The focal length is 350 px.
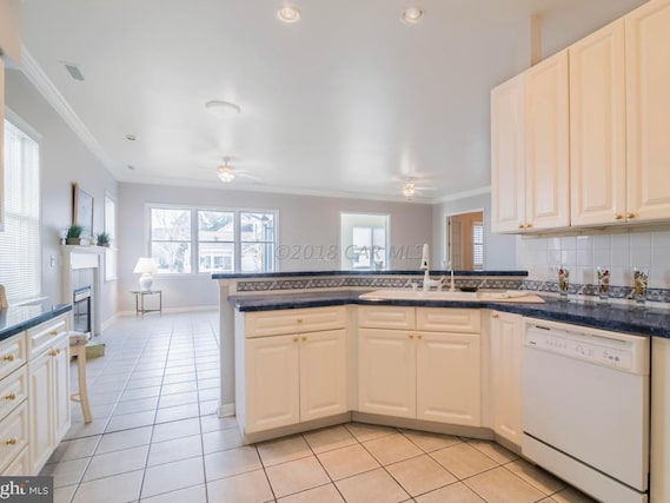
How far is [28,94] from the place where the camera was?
3053mm

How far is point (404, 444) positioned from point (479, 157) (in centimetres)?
456

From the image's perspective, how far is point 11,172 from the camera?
2945 mm

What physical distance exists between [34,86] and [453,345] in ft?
13.3

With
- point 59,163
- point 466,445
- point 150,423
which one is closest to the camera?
point 466,445

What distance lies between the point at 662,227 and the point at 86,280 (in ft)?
19.6

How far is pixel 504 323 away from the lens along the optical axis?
6.64 ft

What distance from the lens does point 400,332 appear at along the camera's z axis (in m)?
2.28

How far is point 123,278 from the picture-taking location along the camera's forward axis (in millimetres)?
6872

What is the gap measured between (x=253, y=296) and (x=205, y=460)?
105 cm

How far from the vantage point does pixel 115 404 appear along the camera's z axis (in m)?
2.84

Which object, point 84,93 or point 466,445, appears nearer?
point 466,445

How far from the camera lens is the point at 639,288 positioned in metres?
1.88

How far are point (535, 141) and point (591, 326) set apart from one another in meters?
1.19

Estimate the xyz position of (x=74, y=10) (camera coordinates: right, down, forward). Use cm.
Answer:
(-159, -148, 220)

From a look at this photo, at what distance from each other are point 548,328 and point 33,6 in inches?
138

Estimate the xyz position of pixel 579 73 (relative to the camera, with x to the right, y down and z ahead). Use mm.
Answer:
(1387, -1005, 1905)

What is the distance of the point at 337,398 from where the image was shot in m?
2.37

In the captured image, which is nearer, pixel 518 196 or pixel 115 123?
pixel 518 196

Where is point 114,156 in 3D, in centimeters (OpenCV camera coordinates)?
(-338, -147, 550)

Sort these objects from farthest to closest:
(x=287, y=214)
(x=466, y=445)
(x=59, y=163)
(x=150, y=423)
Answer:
(x=287, y=214), (x=59, y=163), (x=150, y=423), (x=466, y=445)

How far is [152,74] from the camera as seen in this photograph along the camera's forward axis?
9.69 ft
